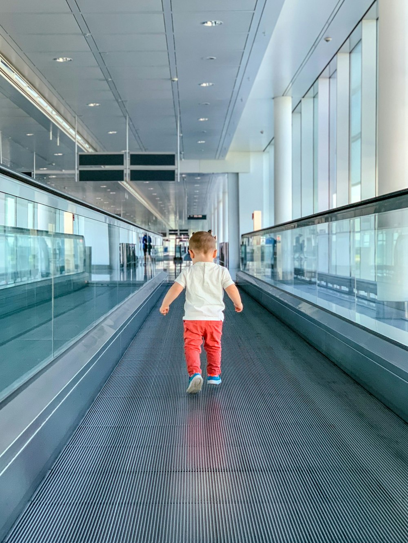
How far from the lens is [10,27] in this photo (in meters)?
9.40

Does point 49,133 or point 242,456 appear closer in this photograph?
point 242,456

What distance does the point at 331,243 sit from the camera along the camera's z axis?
20.2ft

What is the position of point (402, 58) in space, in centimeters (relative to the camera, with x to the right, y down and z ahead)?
(288, -309, 791)

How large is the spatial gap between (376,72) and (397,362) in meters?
10.4

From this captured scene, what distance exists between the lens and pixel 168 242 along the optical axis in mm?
67875

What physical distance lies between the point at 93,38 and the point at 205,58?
2.33 metres

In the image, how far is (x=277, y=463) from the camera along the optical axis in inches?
107

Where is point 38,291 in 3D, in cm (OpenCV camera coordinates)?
(-98, 12, 321)

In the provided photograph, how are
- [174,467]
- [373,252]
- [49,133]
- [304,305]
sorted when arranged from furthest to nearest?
[49,133], [304,305], [373,252], [174,467]

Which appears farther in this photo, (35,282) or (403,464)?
(35,282)

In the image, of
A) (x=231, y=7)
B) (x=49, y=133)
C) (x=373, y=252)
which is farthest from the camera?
(x=49, y=133)

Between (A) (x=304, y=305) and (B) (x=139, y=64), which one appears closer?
(A) (x=304, y=305)

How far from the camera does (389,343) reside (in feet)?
12.8

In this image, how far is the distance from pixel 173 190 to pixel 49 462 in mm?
33025

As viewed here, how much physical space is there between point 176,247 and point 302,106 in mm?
23355

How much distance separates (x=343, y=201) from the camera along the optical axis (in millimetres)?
14547

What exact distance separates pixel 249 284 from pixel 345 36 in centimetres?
627

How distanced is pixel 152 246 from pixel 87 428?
10.7m

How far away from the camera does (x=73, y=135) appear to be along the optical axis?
1750cm

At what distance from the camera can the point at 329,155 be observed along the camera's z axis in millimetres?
17062

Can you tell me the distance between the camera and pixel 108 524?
2131 mm

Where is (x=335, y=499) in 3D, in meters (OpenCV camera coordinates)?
(0.56, 0.97, 2.33)
